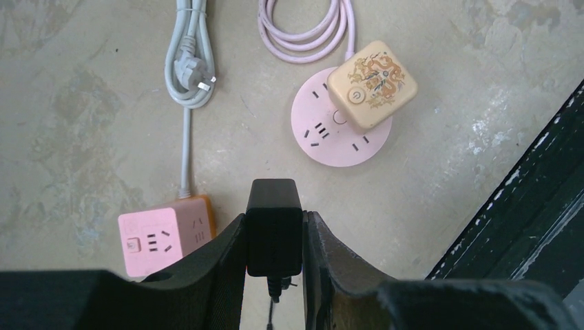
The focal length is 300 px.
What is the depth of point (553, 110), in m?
0.294
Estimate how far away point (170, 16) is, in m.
0.344
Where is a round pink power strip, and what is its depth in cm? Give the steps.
Pixel: (335, 146)
Endpoints: (299, 91), (371, 156)
Size in pixels = √((371 - 299)² + (156 - 91)²) = 97 px
Physical size ≈ 9.8 cm
Distance = focal length · physical size / size in pixels = 300 · 9.8 / 97 = 30.3 cm
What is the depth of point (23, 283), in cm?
3.3
